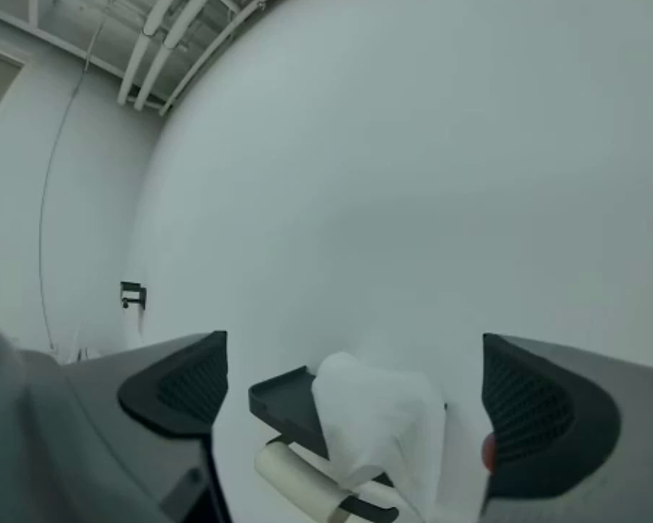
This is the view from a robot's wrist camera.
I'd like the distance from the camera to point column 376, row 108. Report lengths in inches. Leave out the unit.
10.0

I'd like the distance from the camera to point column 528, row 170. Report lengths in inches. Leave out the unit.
5.7

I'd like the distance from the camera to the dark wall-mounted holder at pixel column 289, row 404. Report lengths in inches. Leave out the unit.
7.3

